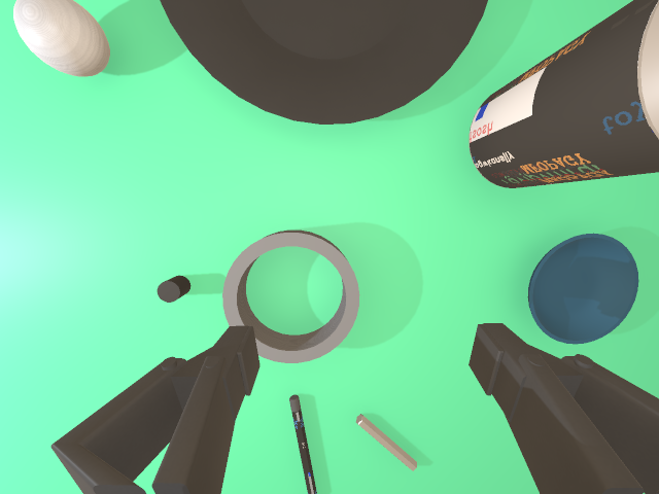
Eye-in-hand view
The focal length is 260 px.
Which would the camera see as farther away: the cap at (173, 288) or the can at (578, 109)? I'd go with the cap.
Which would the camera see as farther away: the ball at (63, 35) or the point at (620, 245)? I'd go with the point at (620, 245).
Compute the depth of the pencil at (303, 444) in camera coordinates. 8.4 inches or so.
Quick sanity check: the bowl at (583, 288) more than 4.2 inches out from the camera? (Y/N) Y
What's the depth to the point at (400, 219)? Around 7.9 inches.
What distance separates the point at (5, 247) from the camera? 7.4 inches from the camera.
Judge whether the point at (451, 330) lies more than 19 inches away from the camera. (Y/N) N
